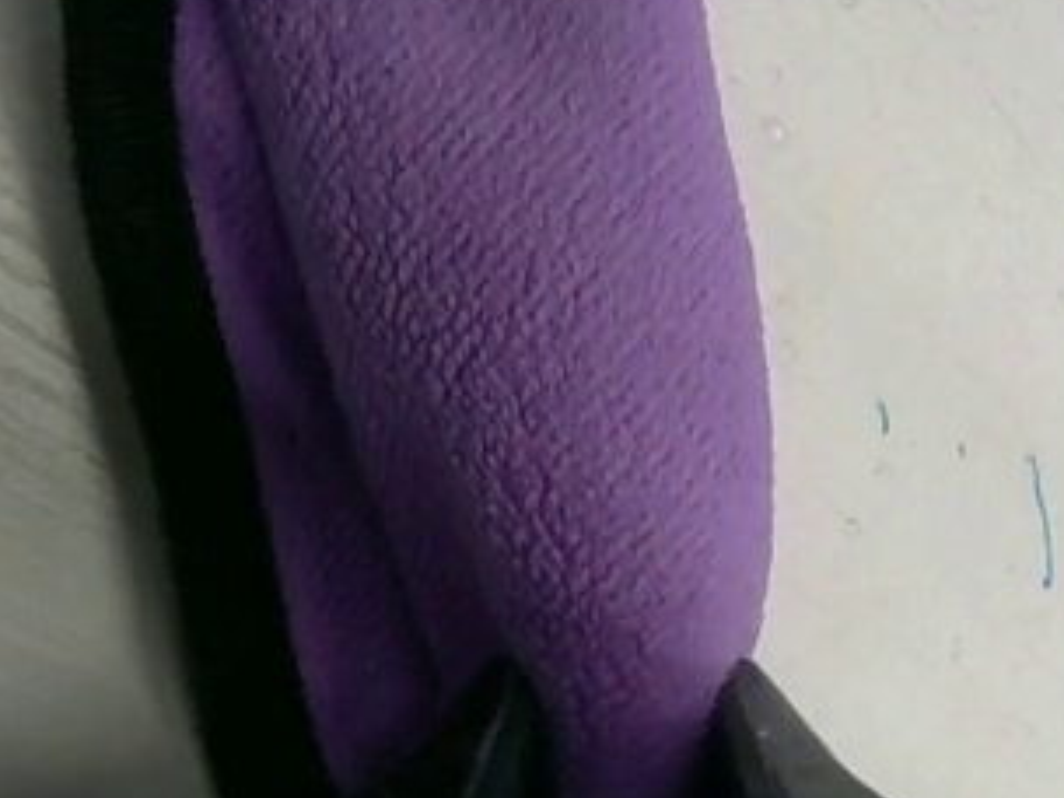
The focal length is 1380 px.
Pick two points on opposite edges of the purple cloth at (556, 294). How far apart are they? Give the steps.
Actual span ≈ 5.2 cm
Edges: (228, 346), (750, 264)
Span in the image = √((750 − 228)² + (346 − 264)²) = 528 px
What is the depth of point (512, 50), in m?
0.12
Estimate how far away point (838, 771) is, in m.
0.11
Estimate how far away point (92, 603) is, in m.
0.14
